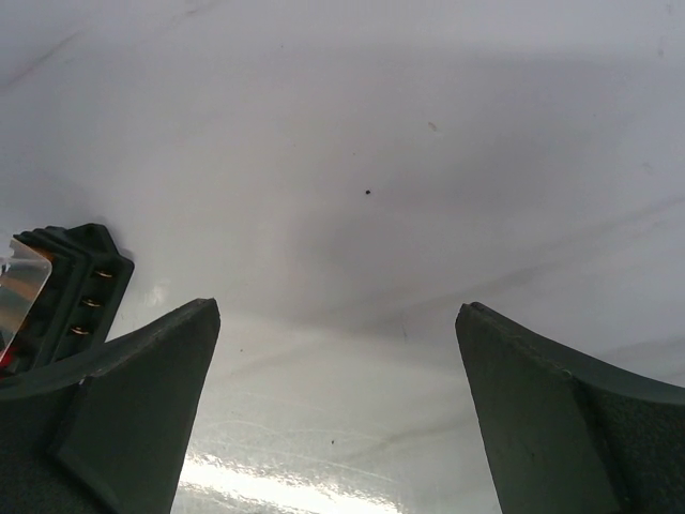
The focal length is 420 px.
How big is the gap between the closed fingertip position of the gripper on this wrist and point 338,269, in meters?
0.04

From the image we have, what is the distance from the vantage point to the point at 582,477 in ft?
0.25

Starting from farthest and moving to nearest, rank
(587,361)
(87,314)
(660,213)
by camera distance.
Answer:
(87,314) → (660,213) → (587,361)

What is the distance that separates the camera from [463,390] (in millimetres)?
179

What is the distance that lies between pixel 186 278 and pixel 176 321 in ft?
0.31

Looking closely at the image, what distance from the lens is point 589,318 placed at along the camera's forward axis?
17.2cm

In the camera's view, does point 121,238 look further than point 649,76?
Yes

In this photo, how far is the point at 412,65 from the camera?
191mm

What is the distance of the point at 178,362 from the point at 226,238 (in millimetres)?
97

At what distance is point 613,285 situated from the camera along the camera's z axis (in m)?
0.17

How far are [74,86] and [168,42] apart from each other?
0.195 feet

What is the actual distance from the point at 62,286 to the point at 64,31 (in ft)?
0.48

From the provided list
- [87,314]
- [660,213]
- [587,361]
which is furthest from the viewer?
[87,314]

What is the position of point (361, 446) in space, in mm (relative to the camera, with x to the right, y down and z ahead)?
(7, 82, 185)

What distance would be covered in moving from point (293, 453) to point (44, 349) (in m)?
0.12

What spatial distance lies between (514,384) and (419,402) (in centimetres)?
8.3

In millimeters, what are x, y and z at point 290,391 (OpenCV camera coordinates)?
(-25, 60, 192)

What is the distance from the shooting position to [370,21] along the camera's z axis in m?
0.20

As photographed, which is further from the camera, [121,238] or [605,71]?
[121,238]

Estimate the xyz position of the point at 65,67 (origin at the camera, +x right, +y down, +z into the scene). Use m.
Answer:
(-0.153, -0.105, 0.227)

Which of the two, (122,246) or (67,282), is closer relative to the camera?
(67,282)

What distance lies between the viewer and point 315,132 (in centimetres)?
19.8

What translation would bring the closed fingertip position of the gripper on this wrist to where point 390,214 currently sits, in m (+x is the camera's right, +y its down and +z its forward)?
(0.026, -0.038, 0.040)

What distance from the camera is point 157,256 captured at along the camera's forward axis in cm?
20.9

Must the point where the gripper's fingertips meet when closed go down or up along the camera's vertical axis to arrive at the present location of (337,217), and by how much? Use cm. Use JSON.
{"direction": "up", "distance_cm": 3.7}

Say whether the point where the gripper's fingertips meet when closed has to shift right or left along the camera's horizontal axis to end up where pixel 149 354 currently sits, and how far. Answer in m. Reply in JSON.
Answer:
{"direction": "left", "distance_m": 0.040}

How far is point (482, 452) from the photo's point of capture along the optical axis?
0.18 meters
